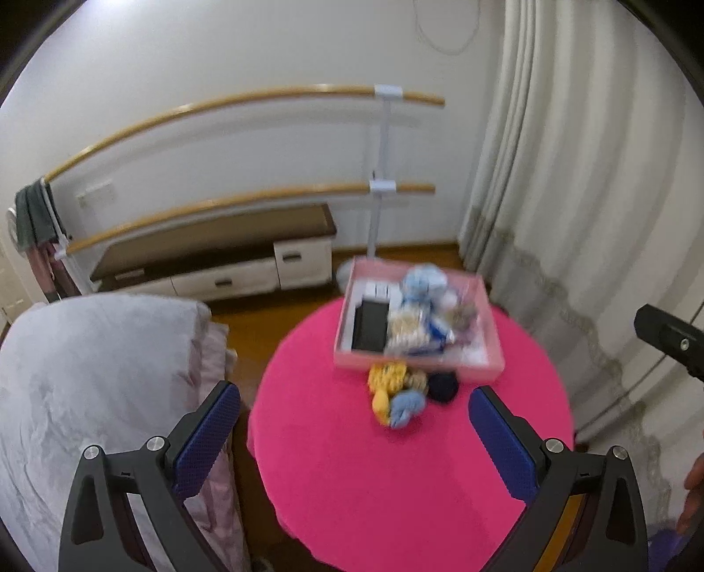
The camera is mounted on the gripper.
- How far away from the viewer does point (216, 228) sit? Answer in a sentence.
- Relative to the camera, point (216, 228) sits at a depth of 1331 mm.
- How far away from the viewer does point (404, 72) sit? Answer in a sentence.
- Relative to the camera, point (404, 72) sits at a depth of 1059 mm.
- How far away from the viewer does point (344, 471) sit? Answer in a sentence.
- Relative to the camera, point (344, 471) sits at a depth of 379 mm.
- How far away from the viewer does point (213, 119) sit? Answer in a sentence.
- Relative to the camera, point (213, 119) sits at a depth of 1027 mm.
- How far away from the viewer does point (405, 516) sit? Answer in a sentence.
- Relative to the camera, point (405, 516) sits at a depth of 330 mm.
